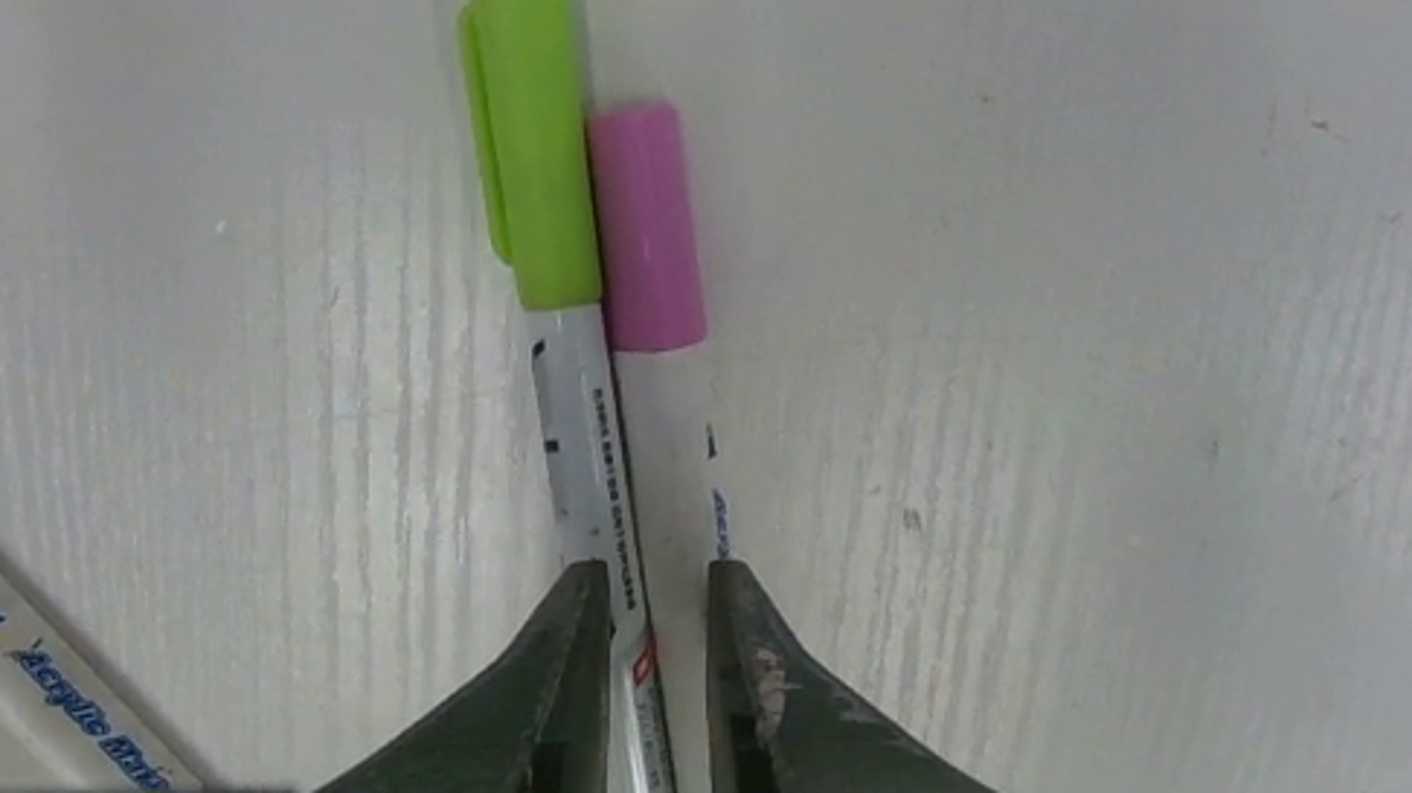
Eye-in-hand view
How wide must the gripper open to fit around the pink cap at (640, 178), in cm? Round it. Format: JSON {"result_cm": 1}
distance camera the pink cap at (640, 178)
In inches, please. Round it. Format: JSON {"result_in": 5}
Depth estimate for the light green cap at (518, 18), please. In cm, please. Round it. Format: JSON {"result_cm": 14}
